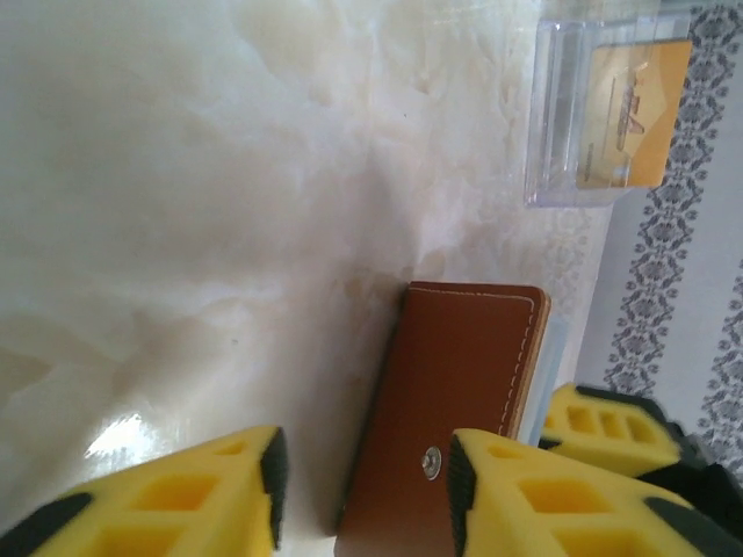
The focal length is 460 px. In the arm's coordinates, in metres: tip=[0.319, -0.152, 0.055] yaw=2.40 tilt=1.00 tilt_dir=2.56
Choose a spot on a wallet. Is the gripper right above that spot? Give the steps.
Wallet: at (462, 353)
Where the gripper would land: (229, 389)
Error right in the image ≈ 0.059 m
Error up in the image ≈ -0.004 m
Image right, in the arm's axes = (cos(yaw), sin(yaw)) = (cos(2.40), sin(2.40)) = (-0.737, 0.675)
Image up, in the arm's axes = (-sin(yaw), cos(yaw)) = (-0.675, -0.737)
Move = error right · image right + error up · image up = 0.059 · (-0.737, 0.675) + (-0.004) · (-0.675, -0.737) = (-0.041, 0.043) m
New position = tip + move = (0.319, -0.152) + (-0.041, 0.043) = (0.278, -0.109) m
Length of the move = √((-0.041)² + 0.043²) = 0.059 m
Lined up (within 0.02 m)? 0.059 ≥ 0.02, so no
